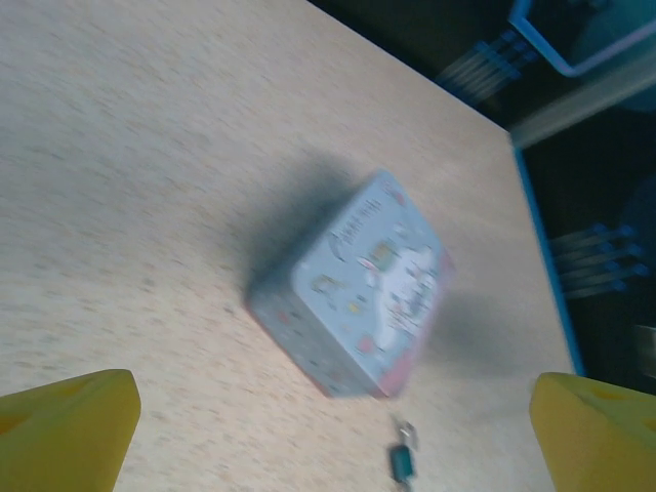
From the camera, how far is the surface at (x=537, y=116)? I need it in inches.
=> Around 33.3 inches.
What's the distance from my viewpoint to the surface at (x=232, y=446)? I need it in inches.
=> Around 11.2 inches.
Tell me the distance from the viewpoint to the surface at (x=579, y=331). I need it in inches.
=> Around 29.7 inches.
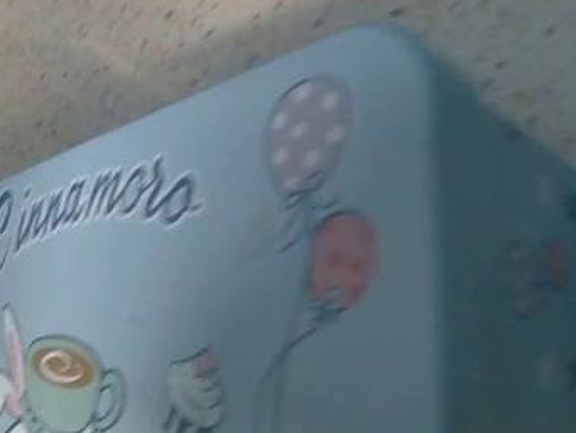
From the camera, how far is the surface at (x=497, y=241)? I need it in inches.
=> Around 3.7 inches.
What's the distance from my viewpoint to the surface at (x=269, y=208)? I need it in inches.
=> Around 3.8 inches.
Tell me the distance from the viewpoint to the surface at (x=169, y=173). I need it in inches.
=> Around 4.5 inches.
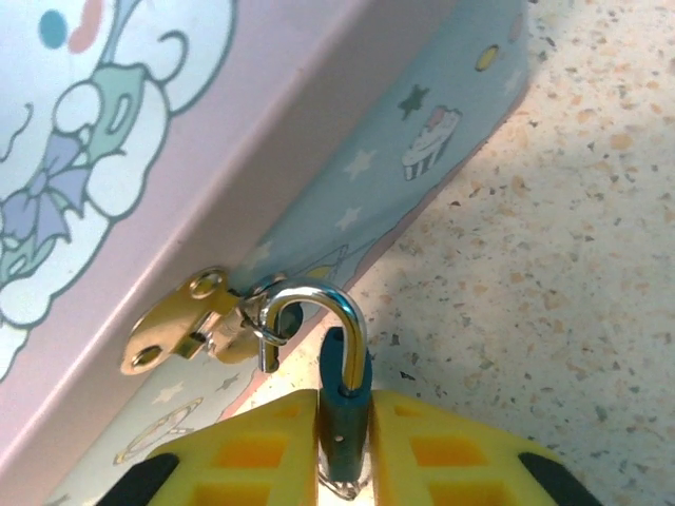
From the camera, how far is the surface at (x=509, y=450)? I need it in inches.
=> Around 2.5 inches.
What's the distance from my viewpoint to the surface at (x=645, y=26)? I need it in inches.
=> Around 3.8 inches.
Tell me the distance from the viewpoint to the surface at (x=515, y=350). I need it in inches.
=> Around 4.0 inches.
